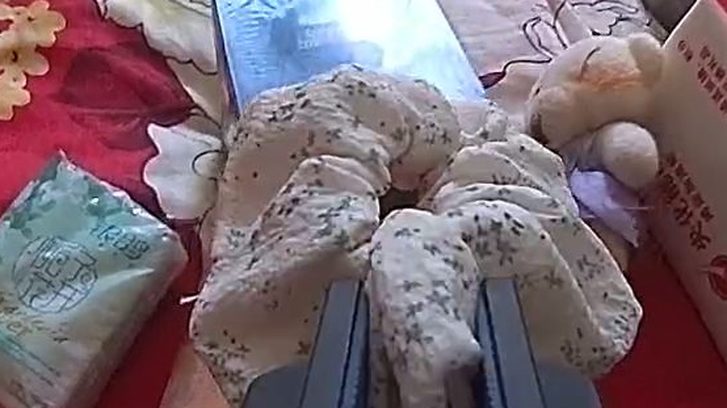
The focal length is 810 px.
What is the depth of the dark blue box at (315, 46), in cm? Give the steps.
Real size ≈ 7.5 cm
Edge pixels: (218, 55), (455, 34)
Apparent size = √((455 - 218)² + (55 - 34)²) = 238 px
Depth = focal length · real size / apparent size = 810 · 7.5 / 238 = 25.5 cm
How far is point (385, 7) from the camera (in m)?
0.27
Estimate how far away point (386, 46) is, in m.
0.25
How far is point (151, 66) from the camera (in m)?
0.31
